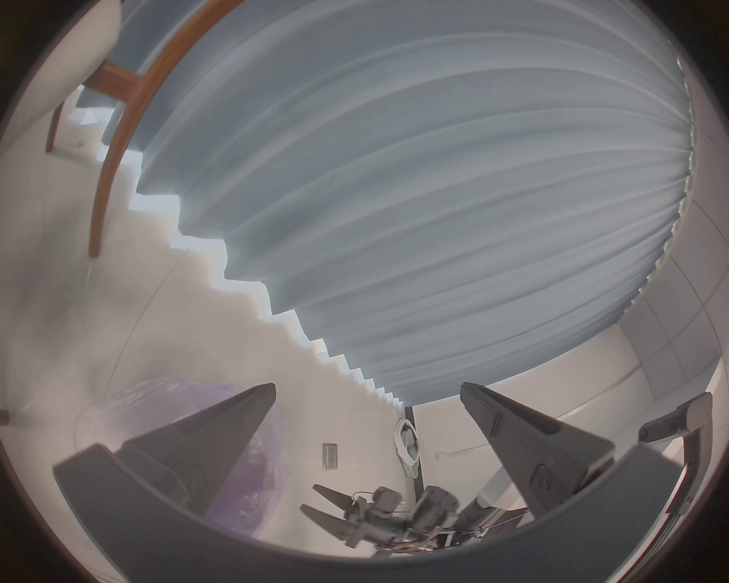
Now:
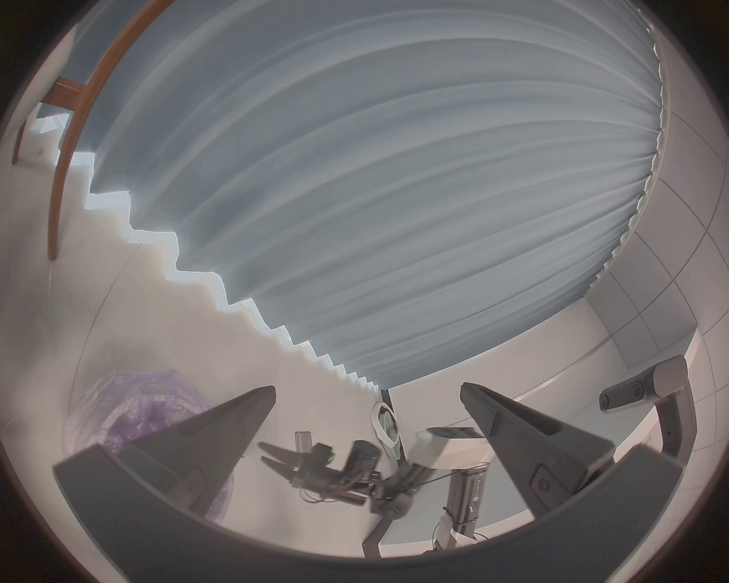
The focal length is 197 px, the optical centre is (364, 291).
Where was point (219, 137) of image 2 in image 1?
[280, 152]
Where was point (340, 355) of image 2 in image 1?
[372, 370]
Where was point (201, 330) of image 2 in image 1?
[243, 339]
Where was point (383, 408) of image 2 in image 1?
[406, 425]
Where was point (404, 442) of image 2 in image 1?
[423, 461]
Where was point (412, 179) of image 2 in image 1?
[465, 204]
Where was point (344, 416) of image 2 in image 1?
[369, 431]
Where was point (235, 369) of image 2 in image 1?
[273, 378]
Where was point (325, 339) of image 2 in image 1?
[361, 354]
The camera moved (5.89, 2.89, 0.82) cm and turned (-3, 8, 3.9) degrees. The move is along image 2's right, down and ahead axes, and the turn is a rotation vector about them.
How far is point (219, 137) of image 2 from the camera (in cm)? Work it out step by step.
In image 1: (280, 152)
Lens distortion: too large to triangulate
Depth by eye ≈ 25.8 cm
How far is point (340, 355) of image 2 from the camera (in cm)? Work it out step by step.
In image 1: (372, 370)
Lens distortion: small
Corrected for the turn = (372, 370) rotated by (3, -8, -3.9) degrees = (349, 359)
Shift in x = 349 − 340 = 9 px, too small to triangulate
Depth by eye ≈ 114.1 cm
